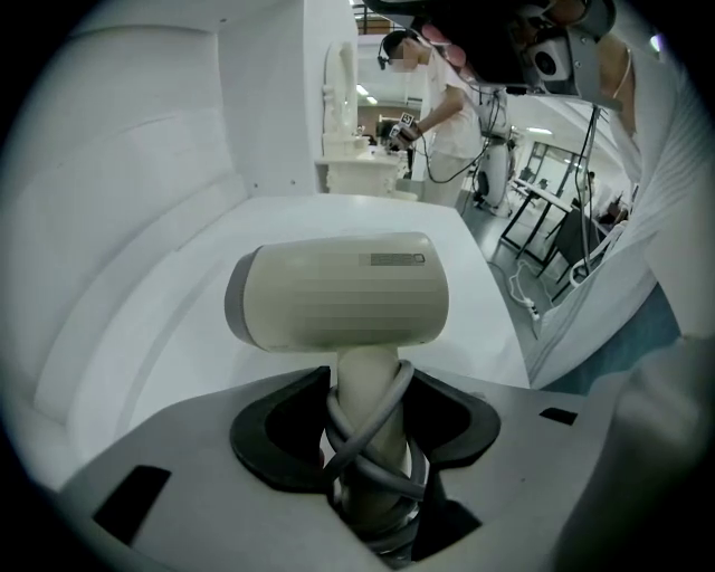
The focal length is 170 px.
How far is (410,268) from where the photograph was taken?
0.070m

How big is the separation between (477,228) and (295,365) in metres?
2.369

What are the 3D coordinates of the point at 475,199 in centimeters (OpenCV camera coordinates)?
(179.2, -133.6, 216.4)

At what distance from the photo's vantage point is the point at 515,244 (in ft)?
4.925

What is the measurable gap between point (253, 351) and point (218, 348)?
0.145 ft

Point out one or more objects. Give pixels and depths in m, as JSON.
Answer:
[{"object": "hair dryer", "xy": [342, 295], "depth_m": 0.069}]

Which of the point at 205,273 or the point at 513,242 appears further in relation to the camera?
the point at 513,242

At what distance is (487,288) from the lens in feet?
0.639

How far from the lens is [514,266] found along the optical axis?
1.331 m

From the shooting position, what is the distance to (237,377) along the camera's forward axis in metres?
0.124

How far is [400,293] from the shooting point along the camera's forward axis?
0.068m

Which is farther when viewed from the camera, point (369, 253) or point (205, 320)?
point (205, 320)

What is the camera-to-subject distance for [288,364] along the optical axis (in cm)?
13.7

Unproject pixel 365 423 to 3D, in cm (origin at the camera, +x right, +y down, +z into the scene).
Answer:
(0.3, 6.3, 6.4)

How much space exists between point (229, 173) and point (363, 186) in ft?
2.287

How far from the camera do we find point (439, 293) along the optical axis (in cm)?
6.9

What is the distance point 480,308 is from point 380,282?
0.568 ft

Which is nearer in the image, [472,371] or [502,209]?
[472,371]
